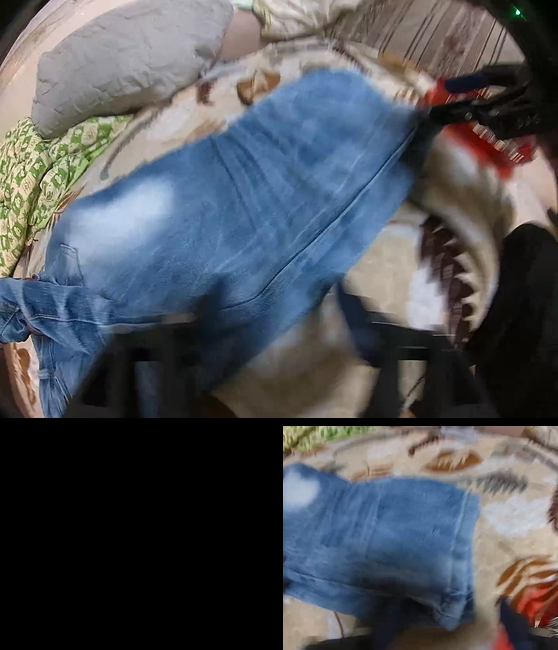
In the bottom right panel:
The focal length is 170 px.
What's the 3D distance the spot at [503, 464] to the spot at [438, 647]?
The segment joining the spot at [503, 464] and the spot at [438, 647] has a length of 36.4 centimetres.
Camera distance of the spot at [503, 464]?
The distance between the lens and the spot at [503, 464] is 32.6 centimetres.
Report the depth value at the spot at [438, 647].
The distance between the lens and the spot at [438, 647] is 14.6 centimetres.
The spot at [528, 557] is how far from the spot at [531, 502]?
The real-world distance between the spot at [531, 502] and the spot at [528, 557] is approximately 12.2 centimetres.
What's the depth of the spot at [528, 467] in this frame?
Along the camera's viewing axis, the spot at [528, 467] is 32.1 centimetres out.
